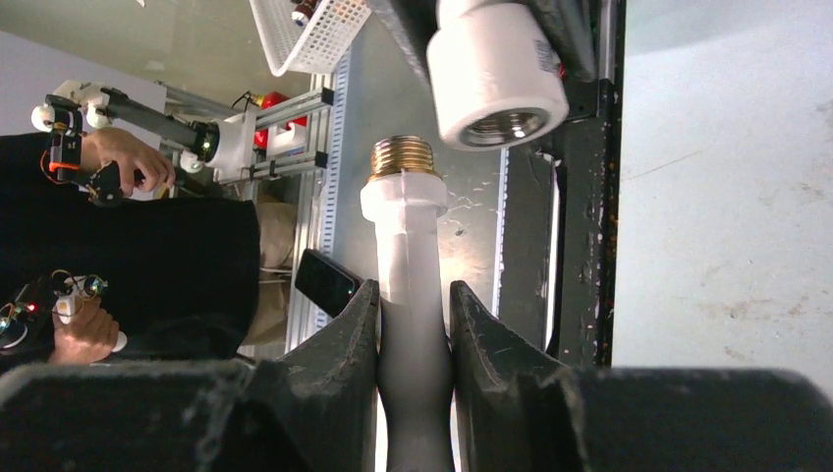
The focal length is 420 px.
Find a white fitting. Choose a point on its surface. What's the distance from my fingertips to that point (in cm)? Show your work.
Where the fingertips would meet: pixel (417, 287), depth: about 14.9 cm
White fitting: pixel (493, 59), depth: about 11.0 cm
Ahead = object depth - fingertip depth = 11.0 - 14.9 = -3.9 cm
Right of the fingertips: about 2.0 cm
Down from the fingertips: about -6.4 cm
Straight-line distance = sqrt(ahead^2 + right^2 + down^2) = sqrt((-3.9)^2 + 2.0^2 + (-6.4)^2) = 7.8 cm
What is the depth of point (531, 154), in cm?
51.3
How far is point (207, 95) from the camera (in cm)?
207.2
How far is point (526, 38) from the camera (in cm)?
11.2
